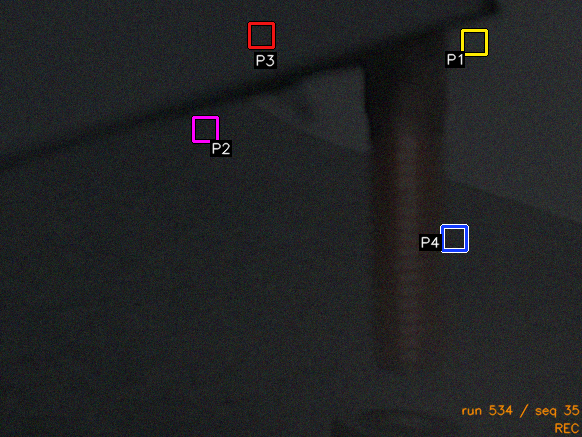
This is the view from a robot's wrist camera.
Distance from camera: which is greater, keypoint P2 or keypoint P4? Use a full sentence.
Comparing keypoint P2 with keypoint P4, the object at greater depth is keypoint P2.
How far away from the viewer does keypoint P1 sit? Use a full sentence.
Keypoint P1 sits 57.4 centimetres from the camera.
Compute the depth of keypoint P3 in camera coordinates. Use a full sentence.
The distance from the camera to keypoint P3 is 7.4 centimetres.
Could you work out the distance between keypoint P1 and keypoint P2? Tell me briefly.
Straight-line distance, keypoint P1 to keypoint P2: 21.5 centimetres.
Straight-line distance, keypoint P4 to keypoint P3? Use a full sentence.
The direct distance between keypoint P4 and keypoint P3 works out to 45.6 centimetres.
